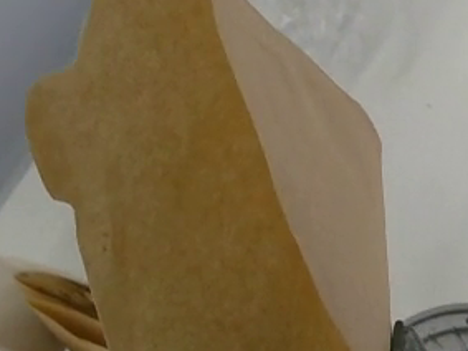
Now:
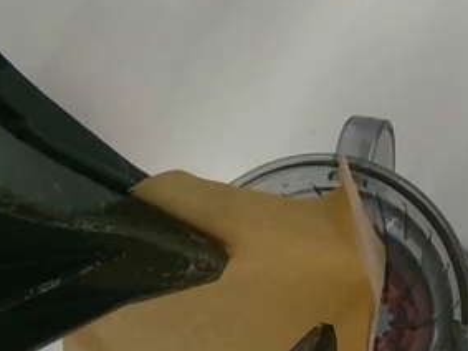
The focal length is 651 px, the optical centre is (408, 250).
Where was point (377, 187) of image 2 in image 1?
out of view
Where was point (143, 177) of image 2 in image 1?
moved
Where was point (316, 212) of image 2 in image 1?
moved
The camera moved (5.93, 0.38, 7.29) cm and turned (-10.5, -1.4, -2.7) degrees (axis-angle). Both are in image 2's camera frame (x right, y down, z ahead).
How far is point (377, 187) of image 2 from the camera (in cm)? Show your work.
In image 1: out of view, so can't triangulate
Depth by eye ≈ 21.0 cm
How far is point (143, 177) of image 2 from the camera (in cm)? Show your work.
In image 1: it moved, so can't triangulate
Depth by eye ≈ 15.6 cm
